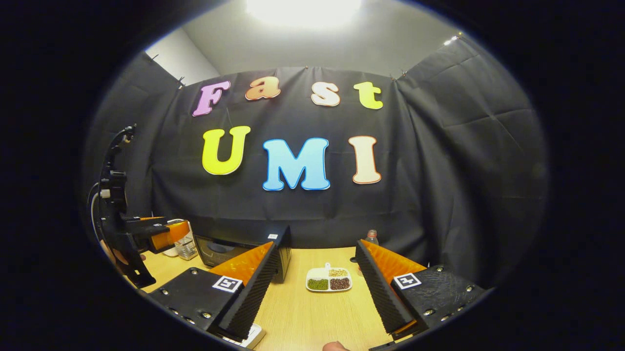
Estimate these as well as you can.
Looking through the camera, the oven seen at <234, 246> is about 15.4 in away.
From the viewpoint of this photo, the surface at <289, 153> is 31.0 in away.
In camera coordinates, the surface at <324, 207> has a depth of 30.0 in.
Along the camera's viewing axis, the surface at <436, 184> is 25.4 in out.
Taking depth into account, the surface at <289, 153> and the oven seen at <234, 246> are 22.1 in apart.
